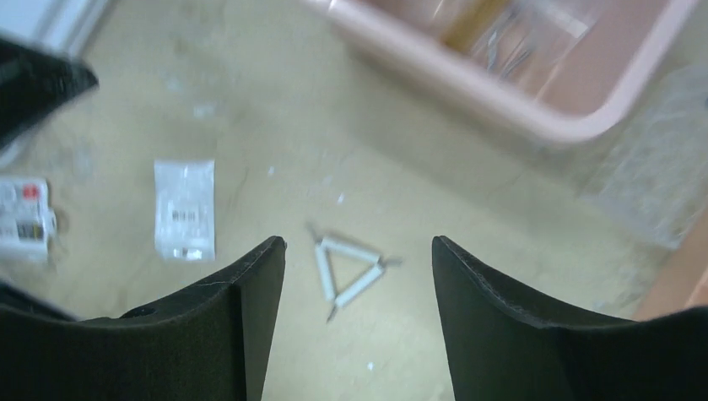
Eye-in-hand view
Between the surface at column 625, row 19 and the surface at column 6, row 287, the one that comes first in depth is the surface at column 625, row 19.
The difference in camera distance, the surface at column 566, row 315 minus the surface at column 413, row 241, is -272 mm.
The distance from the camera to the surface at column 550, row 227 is 329 mm.
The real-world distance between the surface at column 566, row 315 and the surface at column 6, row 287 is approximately 507 mm.
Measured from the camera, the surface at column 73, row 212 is 371 mm away.
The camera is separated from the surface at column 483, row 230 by 335 mm.
